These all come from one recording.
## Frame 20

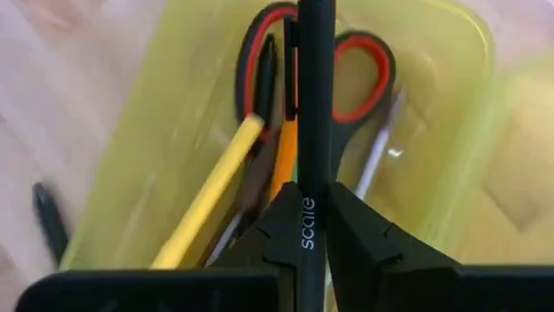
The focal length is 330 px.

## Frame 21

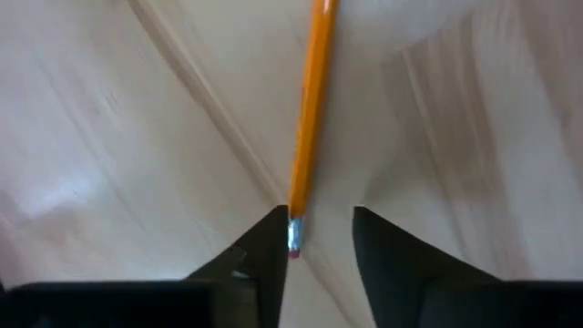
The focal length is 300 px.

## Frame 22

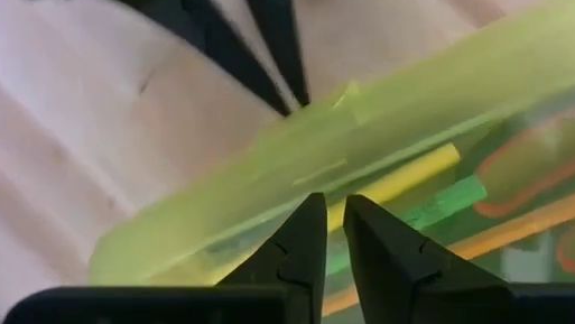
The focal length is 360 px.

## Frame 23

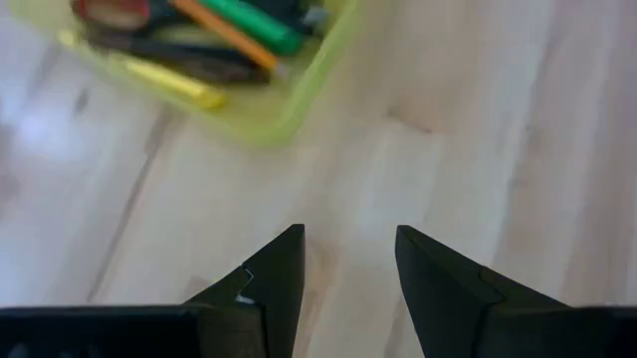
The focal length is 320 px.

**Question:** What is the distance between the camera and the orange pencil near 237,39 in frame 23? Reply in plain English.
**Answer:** The camera is 221 millimeters from the orange pencil near 237,39 in frame 23.

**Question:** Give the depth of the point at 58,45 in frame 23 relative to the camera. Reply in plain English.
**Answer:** Around 251 millimeters.

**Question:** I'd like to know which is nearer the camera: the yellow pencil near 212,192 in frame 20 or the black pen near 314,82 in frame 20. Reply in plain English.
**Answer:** The black pen is the nearer one.

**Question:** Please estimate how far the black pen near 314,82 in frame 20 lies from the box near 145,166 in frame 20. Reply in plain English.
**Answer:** Best guess: 135 millimeters.

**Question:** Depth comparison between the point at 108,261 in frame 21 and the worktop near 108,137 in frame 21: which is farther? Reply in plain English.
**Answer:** I think the point at 108,261 in frame 21.

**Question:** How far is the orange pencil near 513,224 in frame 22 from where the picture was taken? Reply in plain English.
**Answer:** Approximately 127 millimeters.

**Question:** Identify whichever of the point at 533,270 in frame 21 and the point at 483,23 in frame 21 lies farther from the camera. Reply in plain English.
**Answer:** That's the point at 533,270 in frame 21.

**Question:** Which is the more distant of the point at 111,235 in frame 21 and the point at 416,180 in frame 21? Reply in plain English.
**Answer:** The point at 111,235 in frame 21 is the farther one.

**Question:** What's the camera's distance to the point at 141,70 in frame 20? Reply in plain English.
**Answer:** Estimated at 189 millimeters.

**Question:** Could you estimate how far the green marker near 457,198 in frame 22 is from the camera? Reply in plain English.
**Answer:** About 131 millimeters.

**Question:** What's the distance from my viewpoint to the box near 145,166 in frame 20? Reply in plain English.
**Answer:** It's about 189 millimeters away.

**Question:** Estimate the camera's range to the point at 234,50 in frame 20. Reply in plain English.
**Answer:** The depth is 184 millimeters.

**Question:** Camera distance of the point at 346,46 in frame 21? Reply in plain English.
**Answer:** 97 millimeters from the camera.

